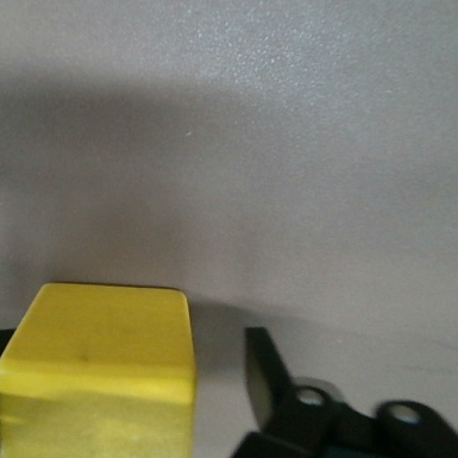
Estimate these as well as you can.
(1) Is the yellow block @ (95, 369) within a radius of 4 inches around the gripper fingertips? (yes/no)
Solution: yes
